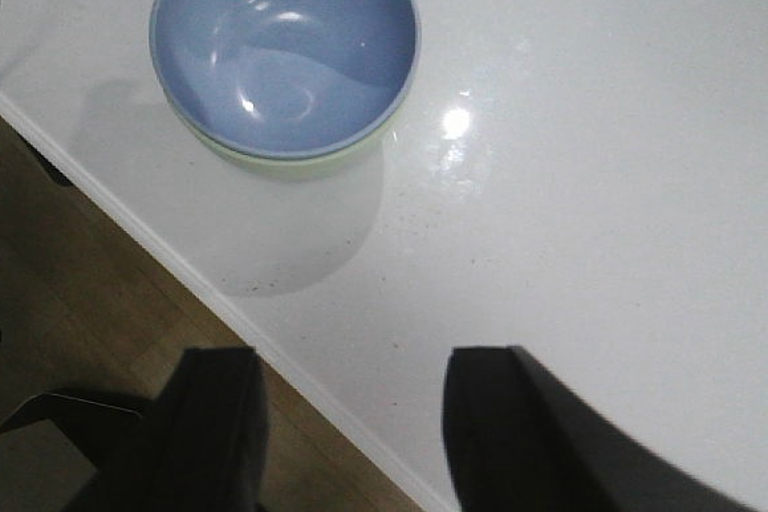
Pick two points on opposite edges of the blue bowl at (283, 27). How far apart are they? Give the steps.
True size ≈ 13.8 cm
Edges: (150, 39), (417, 39)
Apparent size = 417 - 150 = 267 px
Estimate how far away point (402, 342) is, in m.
0.350
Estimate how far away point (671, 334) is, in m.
0.357
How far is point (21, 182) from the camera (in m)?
1.249
